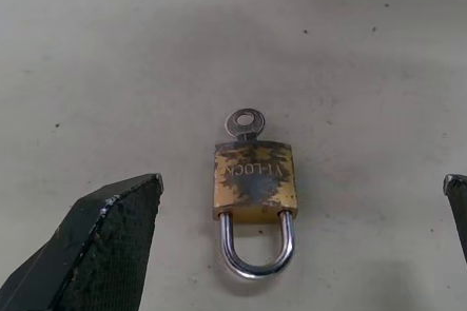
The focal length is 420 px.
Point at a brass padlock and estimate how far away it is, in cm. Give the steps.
Pixel: (255, 183)
Endpoints: (214, 192), (297, 195)
Span in pixels = sqrt((297 - 214)^2 + (195 - 192)^2) = 83 px
Physical span ≈ 2.3 cm
Distance from the camera = focal length * physical span / span in pixels = 420 * 2.3 / 83 = 11.6 cm
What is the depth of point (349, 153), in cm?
13.4
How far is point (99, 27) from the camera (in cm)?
16.1
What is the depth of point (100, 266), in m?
0.07
